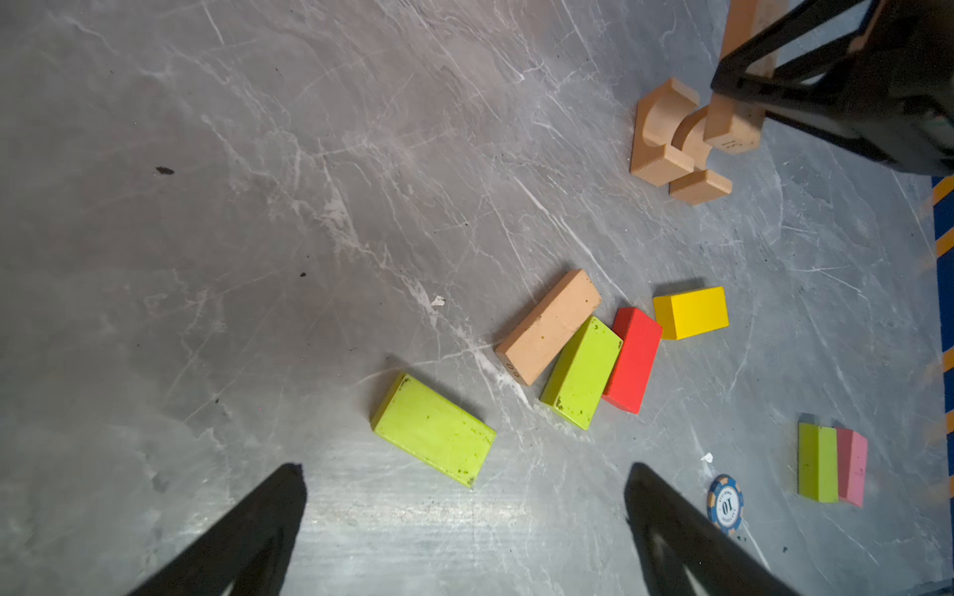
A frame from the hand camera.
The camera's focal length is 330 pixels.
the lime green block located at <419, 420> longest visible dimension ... 62 millimeters
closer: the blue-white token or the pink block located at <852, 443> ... the blue-white token
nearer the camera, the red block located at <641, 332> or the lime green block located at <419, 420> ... the lime green block
